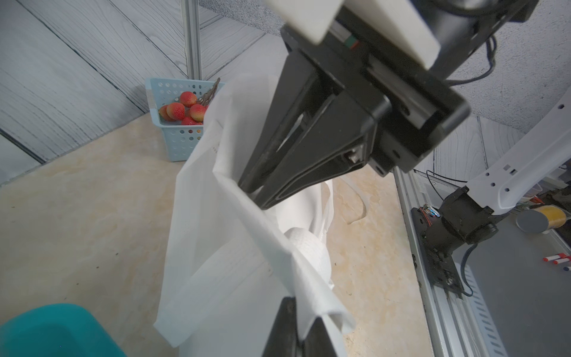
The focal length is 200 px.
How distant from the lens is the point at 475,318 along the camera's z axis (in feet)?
1.201

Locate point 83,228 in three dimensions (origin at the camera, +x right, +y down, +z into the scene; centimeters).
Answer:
(-29.6, 5.5, 28.3)

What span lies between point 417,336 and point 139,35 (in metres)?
0.775

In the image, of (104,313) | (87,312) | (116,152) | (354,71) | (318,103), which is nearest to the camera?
(354,71)

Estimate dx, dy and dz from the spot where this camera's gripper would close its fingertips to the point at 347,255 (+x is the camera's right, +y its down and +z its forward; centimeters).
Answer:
(10.8, 7.1, 28.4)

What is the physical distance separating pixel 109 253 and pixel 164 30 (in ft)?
1.664

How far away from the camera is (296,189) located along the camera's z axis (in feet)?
0.398

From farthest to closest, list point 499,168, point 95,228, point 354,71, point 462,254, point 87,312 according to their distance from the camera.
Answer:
1. point 462,254
2. point 499,168
3. point 95,228
4. point 87,312
5. point 354,71

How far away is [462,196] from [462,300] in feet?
0.616

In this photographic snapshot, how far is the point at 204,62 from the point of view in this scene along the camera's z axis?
1.995 ft

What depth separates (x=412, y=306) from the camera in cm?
34.7

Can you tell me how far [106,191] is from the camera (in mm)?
330

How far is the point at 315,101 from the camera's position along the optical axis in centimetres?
10.7

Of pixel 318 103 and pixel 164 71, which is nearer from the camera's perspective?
pixel 318 103

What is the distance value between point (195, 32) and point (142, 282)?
60.2cm

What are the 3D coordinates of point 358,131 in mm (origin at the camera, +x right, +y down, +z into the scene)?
(28, -21, 81)

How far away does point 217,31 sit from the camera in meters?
0.568

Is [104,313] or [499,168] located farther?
[499,168]

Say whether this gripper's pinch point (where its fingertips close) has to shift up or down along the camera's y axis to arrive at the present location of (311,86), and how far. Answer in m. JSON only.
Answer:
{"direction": "up", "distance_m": 0.095}

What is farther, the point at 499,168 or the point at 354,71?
the point at 499,168

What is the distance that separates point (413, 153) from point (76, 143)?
0.538 m

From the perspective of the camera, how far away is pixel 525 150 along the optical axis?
1.012ft

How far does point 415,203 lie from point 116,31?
0.779m

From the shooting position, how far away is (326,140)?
3.48 inches

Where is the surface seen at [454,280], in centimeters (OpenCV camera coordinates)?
(32.7, 17.3, 39.7)

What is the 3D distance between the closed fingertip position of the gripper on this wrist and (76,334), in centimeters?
16.4

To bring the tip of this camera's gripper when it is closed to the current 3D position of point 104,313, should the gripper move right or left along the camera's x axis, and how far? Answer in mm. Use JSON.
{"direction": "left", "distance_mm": 217}
